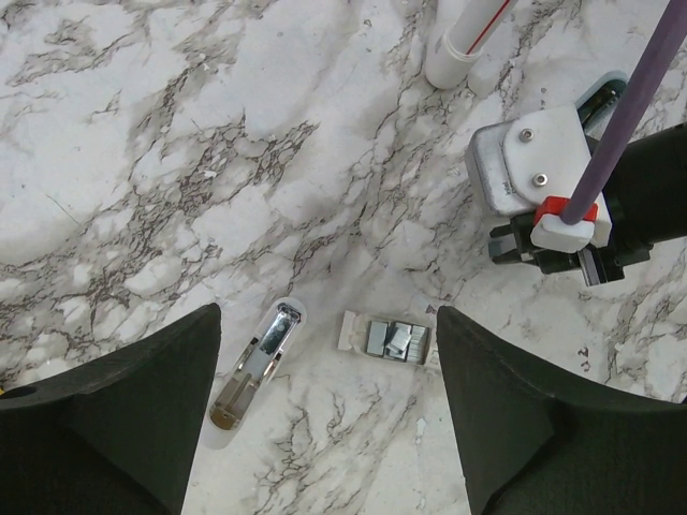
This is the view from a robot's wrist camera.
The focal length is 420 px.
Checking pixel [519, 370] against pixel [567, 42], the one with less depth is pixel [519, 370].
Measured from the camera, pixel [318, 392] is 30.4 cm away.
Looking through the camera, pixel [125, 74] is about 31.2 cm away.
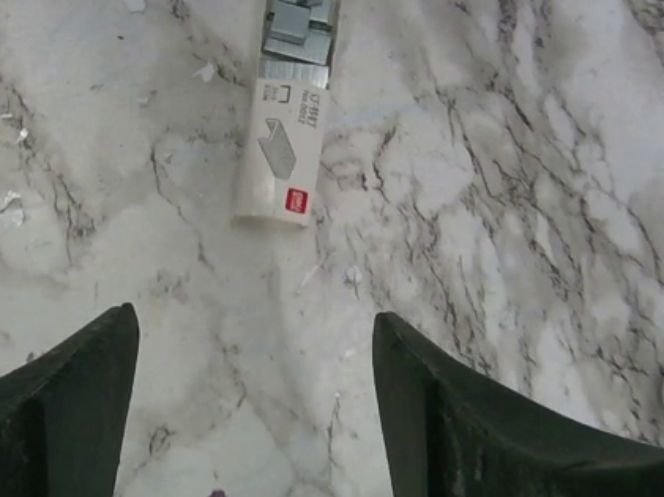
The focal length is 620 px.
Checking pixel [630, 164] against pixel [100, 123], the one with less depth is pixel [100, 123].
Measured from the camera, pixel [535, 97] is 27.0 cm away.
Looking through the camera, pixel [373, 262] is about 25.7 cm away.
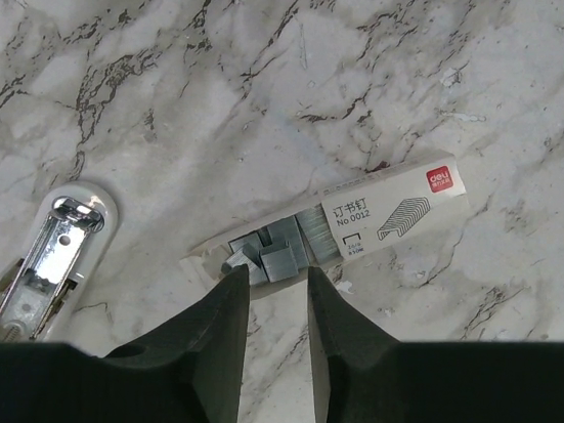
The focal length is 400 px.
Checking pixel [95, 248] against pixel [529, 370], the one with less depth is pixel [529, 370].
Measured from the camera, pixel [183, 419] is 6.5 cm away.
Looking through the camera, pixel [223, 23] is about 15.0 cm away.
